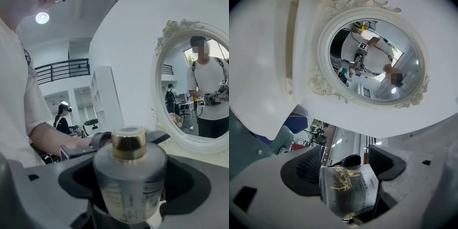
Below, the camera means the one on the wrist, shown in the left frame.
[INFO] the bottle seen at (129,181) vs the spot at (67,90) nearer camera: bottle seen at (129,181)
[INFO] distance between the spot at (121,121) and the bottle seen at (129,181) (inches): 44.6
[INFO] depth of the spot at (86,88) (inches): 136.7
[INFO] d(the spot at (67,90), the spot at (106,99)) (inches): 101.8
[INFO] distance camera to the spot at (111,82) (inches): 45.6
